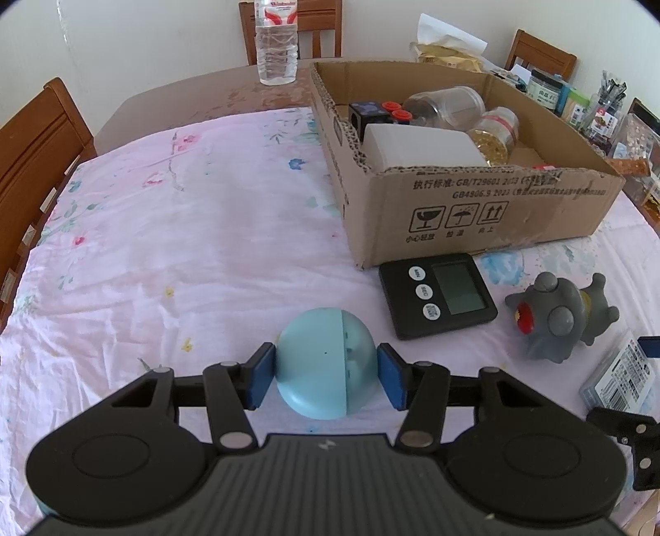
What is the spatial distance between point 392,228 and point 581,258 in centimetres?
19.8

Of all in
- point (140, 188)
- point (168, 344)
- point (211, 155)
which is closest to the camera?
point (168, 344)

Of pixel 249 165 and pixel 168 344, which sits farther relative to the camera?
pixel 249 165

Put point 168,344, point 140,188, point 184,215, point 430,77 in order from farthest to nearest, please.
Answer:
point 430,77 → point 140,188 → point 184,215 → point 168,344

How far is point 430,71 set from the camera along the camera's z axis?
304 mm

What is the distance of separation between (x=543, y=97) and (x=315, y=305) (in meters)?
0.617

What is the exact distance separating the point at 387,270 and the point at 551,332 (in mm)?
109

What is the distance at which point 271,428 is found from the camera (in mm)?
139

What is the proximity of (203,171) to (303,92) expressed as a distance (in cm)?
23.4

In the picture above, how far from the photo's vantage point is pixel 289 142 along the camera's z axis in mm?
293

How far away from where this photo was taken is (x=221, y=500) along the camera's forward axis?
1.60 inches

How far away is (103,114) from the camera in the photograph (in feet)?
3.046

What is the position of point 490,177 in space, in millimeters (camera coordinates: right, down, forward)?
(89, -55, 145)

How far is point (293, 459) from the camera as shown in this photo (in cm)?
5.4

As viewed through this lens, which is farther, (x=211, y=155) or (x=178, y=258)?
(x=211, y=155)

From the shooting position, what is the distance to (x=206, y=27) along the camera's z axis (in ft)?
2.643

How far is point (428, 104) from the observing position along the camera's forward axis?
0.237 meters

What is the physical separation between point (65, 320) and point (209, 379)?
17.5 centimetres

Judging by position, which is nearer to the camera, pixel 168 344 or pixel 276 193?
pixel 168 344

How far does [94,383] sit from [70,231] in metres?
0.178

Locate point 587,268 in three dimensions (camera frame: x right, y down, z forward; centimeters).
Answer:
(23.2, -0.8, 20.1)

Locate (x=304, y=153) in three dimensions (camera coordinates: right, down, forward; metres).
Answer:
(-0.022, -0.120, 0.279)

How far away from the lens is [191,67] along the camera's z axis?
92.4cm
